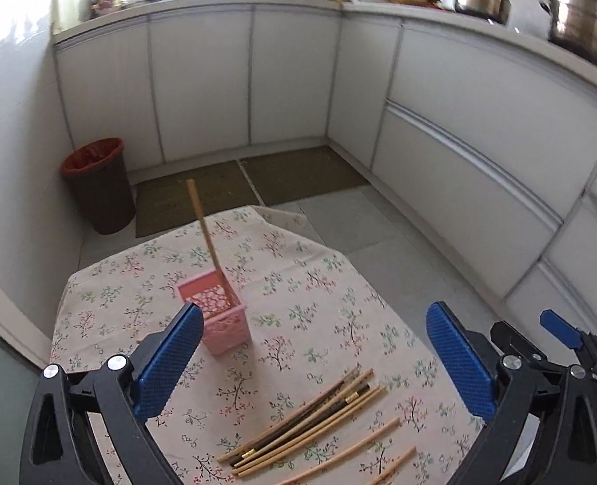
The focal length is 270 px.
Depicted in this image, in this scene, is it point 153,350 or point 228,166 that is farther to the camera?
point 228,166

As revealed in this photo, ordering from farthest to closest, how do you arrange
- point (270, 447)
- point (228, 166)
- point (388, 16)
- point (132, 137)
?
point (228, 166)
point (132, 137)
point (388, 16)
point (270, 447)

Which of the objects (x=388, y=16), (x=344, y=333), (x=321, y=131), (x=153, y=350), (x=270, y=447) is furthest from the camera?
(x=321, y=131)

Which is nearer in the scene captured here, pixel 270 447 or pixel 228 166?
pixel 270 447

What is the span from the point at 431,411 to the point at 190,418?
344 mm

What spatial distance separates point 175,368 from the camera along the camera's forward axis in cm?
8.9

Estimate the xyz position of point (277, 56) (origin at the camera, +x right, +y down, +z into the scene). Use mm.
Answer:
(-100, -774, 953)

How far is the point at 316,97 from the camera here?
1.169 metres

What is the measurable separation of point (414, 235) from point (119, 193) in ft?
3.669

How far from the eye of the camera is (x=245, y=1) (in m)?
0.727

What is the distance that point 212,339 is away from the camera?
1.114 ft

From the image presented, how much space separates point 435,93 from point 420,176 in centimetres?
29.4

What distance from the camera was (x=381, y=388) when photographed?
0.347 meters

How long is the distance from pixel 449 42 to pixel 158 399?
92.0 cm

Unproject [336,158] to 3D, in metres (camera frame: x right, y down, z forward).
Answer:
(0.193, -0.426, 1.343)

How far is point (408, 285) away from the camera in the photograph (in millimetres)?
812

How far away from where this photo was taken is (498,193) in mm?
591

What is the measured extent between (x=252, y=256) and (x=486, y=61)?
0.761 m

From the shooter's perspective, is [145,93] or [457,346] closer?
[457,346]

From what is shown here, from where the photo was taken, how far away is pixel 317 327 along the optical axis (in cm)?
42.0

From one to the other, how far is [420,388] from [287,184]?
96.5cm

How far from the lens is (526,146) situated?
467 mm

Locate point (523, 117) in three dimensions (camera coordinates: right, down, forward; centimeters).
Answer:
(54.3, -30.0, 44.4)
